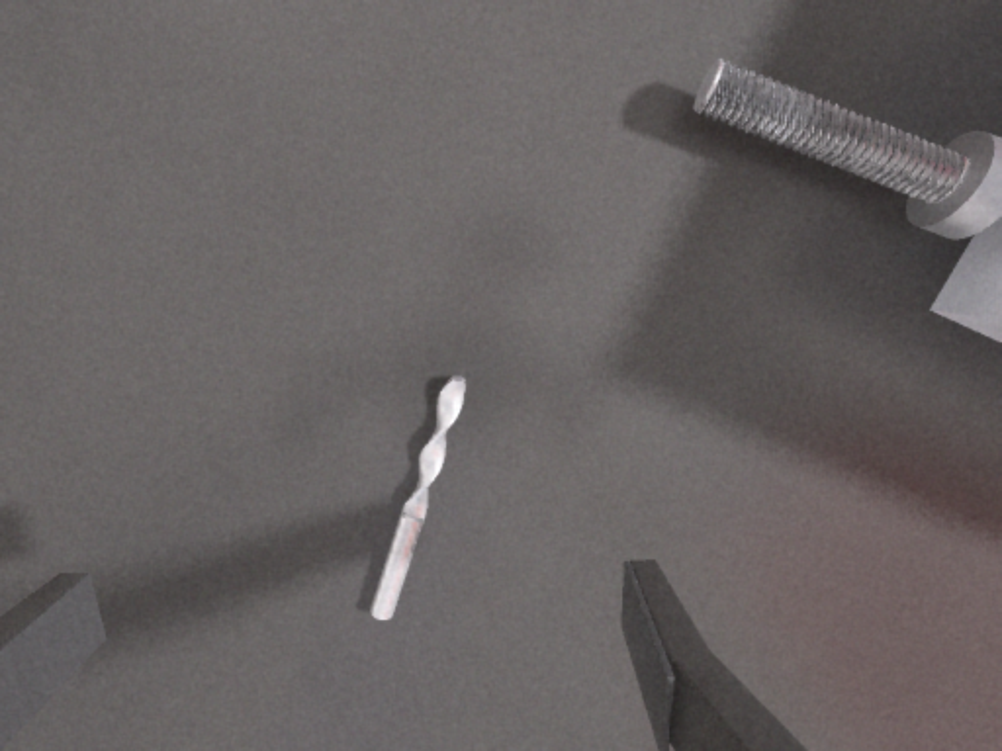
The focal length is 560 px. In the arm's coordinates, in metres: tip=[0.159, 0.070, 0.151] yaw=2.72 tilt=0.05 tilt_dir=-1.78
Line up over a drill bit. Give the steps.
Drill bit: pixel (417, 503)
Going straight down, the gripper lands at: (407, 485)
Error right in the picture ≈ 0.003 m
Error up in the picture ≈ -0.003 m
Picture right, in the arm's axes = (cos(yaw), sin(yaw)) = (cos(2.72), sin(2.72)) = (-0.912, 0.409)
Picture up, in the arm's axes = (-sin(yaw), cos(yaw)) = (-0.409, -0.912)
Move = error right × picture right + error up × picture up = 0.003 × (-0.912, 0.409) + (-0.003) × (-0.409, -0.912) = (-0.002, 0.004) m
Goal = tip + move = (0.159, 0.070) + (-0.002, 0.004) = (0.157, 0.074) m
Distance to move = √((-0.002)² + 0.004²) = 0.004 m
Lined up before the move (within 0.02 m)? 0.004 < 0.02, so yes
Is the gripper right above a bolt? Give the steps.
Bolt: pixel (867, 149)
Going straight down, the gripper lands at: (407, 485)
Error right in the picture ≈ 0.112 m
Error up in the picture ≈ 0.087 m
Picture right, in the arm's axes = (cos(yaw), sin(yaw)) = (cos(2.72), sin(2.72)) = (-0.912, 0.409)
Picture up, in the arm's axes = (-sin(yaw), cos(yaw)) = (-0.409, -0.912)
Move = error right × picture right + error up × picture up = 0.112 × (-0.912, 0.409) + 0.087 × (-0.409, -0.912) = (-0.138, -0.034) m
Goal = tip + move = (0.159, 0.070) + (-0.138, -0.034) = (0.021, 0.036) m
Distance to move = √((-0.138)² + (-0.034)²) = 0.142 m
Lined up (within 0.02 m)? 0.142 ≥ 0.02, so no
